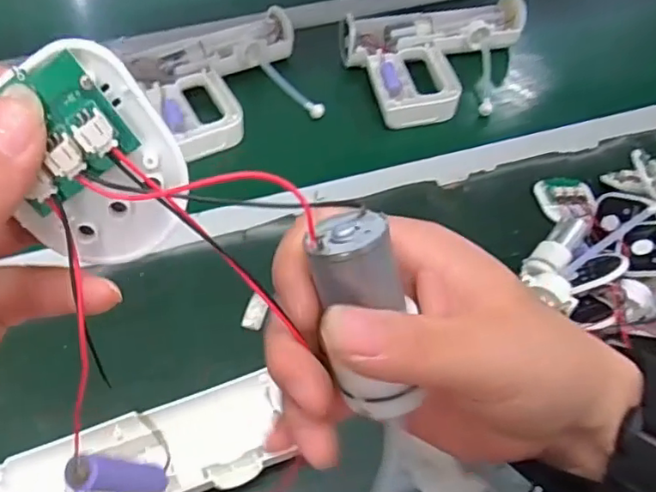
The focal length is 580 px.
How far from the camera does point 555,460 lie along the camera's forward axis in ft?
0.670

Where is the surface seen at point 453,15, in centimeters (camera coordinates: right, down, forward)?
(14.6, -27.5, 75.9)

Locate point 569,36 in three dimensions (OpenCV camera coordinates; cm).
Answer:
(45.3, -39.3, 122.7)

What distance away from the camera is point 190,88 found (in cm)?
66.0

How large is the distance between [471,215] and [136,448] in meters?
0.365

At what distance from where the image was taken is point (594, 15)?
116.4cm

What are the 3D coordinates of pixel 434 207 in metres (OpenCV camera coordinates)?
(0.094, -0.033, 0.557)

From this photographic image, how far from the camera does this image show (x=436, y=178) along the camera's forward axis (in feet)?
1.888

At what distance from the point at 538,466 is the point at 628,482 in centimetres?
2.9

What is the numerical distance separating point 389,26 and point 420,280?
0.615 meters

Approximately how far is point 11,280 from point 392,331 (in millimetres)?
110

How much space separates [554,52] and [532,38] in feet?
0.224

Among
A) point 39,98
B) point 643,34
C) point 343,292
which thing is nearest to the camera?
point 39,98

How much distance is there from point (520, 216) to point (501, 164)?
0.062 metres

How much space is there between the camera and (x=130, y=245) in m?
0.166

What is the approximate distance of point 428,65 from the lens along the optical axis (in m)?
0.703

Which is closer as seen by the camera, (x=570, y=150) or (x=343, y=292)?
(x=343, y=292)

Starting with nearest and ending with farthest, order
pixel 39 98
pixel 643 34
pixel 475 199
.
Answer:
pixel 39 98
pixel 475 199
pixel 643 34

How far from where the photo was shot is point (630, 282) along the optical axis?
1.556ft

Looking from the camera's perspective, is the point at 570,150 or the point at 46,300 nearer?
the point at 46,300

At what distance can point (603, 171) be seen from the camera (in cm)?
59.4

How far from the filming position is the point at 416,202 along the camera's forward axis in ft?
1.822

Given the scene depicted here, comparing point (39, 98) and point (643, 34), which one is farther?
point (643, 34)
